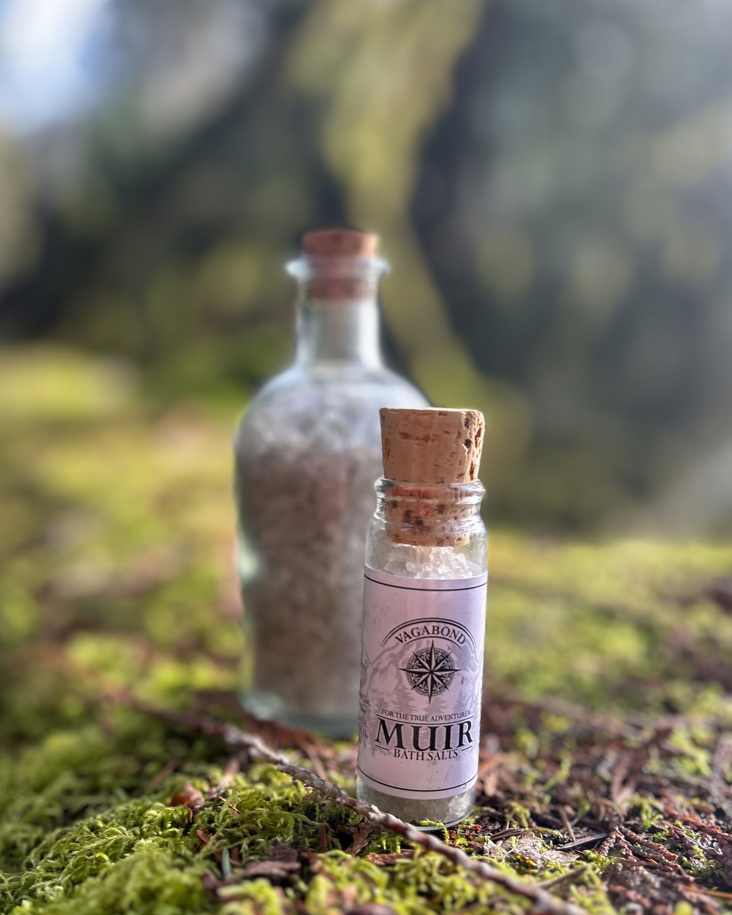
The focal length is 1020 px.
Operator: How wide is the lavender label where the fingers would close on it? A rough figure will do.
Robot: Looks like 3 centimeters.
Operator: Is the glass bottle neck at column 338, row 310's width under 1.1 centimeters?
Robot: no
Operator: How long is the lavender label in reality? A rough figure will do.
Robot: 5 centimeters, roughly.
Operator: Between the lavender label and the glass bottle neck at column 338, row 310, which is further from where the shot was taken?
Robot: The glass bottle neck, it's more distant.
